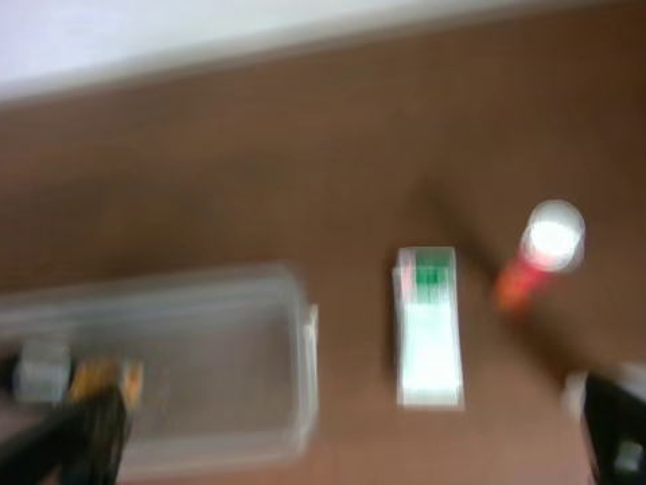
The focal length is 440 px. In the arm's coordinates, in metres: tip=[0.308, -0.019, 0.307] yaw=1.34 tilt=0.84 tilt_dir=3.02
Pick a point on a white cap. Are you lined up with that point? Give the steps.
White cap: at (541, 253)
Going straight down, the gripper lands at: (385, 423)
Offset right in the picture ≈ 0.111 m
Offset up in the picture ≈ 0.101 m
Picture right, in the arm's axes = (cos(yaw), sin(yaw)) = (cos(1.34), sin(1.34)) = (0.229, 0.973)
Picture up, in the arm's axes = (-sin(yaw), cos(yaw)) = (-0.973, 0.229)
Move = offset right × picture right + offset up × picture up = 0.111 × (0.229, 0.973) + 0.101 × (-0.973, 0.229) = (-0.073, 0.131) m
Target = tip + move = (0.308, -0.019) + (-0.073, 0.131) = (0.235, 0.112) m
Distance to move = √((-0.073)² + 0.131²) = 0.150 m
Lined up (within 0.02 m)? 0.150 ≥ 0.02, so no
